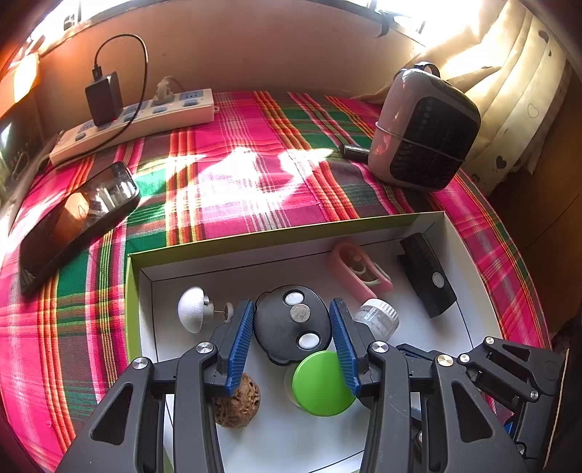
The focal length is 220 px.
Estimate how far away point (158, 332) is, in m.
0.11
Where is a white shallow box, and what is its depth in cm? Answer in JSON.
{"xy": [283, 439], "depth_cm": 9.2}
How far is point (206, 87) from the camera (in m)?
0.31
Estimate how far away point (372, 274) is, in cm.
14.3
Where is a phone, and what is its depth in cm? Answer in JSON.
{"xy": [108, 197], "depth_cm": 14.3}
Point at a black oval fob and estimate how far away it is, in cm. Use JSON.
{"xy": [291, 317], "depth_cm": 11.2}
